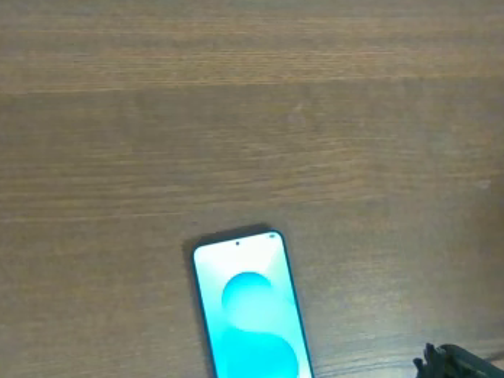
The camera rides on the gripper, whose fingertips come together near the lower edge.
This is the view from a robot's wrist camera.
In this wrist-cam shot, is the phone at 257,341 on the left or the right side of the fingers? Right
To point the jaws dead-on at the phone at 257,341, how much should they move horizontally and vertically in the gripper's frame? Right by 0.034 metres / down by 0.186 metres
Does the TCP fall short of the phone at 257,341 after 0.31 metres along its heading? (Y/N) N
